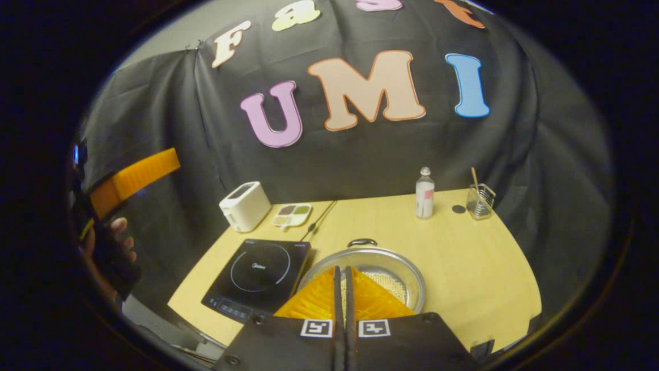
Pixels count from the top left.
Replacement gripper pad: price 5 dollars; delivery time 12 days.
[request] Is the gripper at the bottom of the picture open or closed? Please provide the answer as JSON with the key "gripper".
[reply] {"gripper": "closed"}
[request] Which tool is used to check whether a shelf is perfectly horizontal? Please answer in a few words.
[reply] A spirit level.
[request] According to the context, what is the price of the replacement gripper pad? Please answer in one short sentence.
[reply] The replacement gripper pad is priced at 5 dollars.
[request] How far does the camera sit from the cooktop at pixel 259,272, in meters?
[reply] 0.416 m
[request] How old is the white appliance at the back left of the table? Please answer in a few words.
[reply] The photo cannot show its age.
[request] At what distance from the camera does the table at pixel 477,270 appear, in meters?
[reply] 0.303 m
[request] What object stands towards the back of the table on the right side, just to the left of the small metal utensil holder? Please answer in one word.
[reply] Bottle
